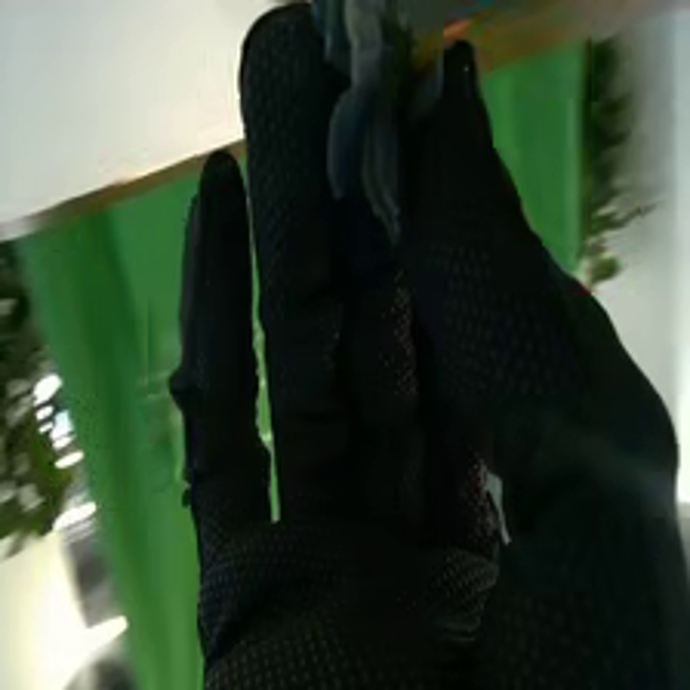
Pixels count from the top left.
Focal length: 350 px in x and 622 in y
Operator: please estimate depth for the spot at pixel (531, 192)
A. 3.538 metres
B. 2.108 metres
C. 0.748 metres
D. 1.256 metres
Robot: D
Operator: please estimate depth for the spot at pixel (195, 75)
A. 0.193 metres
B. 0.402 metres
C. 0.133 metres
D. 0.278 metres
Robot: A
Operator: please estimate depth for the spot at pixel (118, 72)
A. 0.756 metres
B. 1.597 metres
C. 0.358 metres
D. 0.169 metres
Robot: D
Operator: please estimate depth for the spot at pixel (164, 41)
A. 0.327 metres
B. 0.160 metres
C. 0.078 metres
D. 0.667 metres
Robot: B
Operator: please estimate depth for the spot at pixel (556, 220)
A. 0.334 metres
B. 1.249 metres
C. 0.518 metres
D. 0.804 metres
Robot: B
Operator: please estimate depth for the spot at pixel (87, 47)
A. 0.303 metres
B. 0.149 metres
C. 0.212 metres
Robot: B
Operator: Based on this photo, what's the distance between the spot at pixel (195, 75) and the spot at pixel (198, 66) in m?
Robot: 0.008 metres
